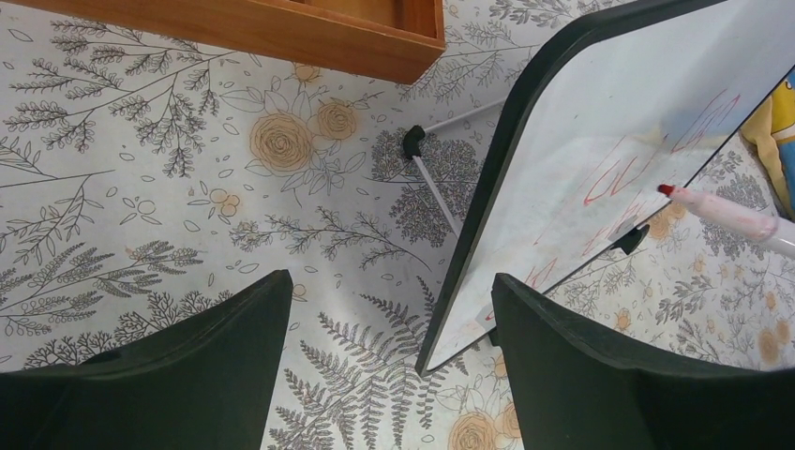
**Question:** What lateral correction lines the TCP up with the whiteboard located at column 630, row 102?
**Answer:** right: 80 millimeters

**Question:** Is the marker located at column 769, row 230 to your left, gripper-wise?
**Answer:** no

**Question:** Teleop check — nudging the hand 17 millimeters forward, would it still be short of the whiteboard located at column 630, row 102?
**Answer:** yes

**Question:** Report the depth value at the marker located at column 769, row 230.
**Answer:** 119 millimeters

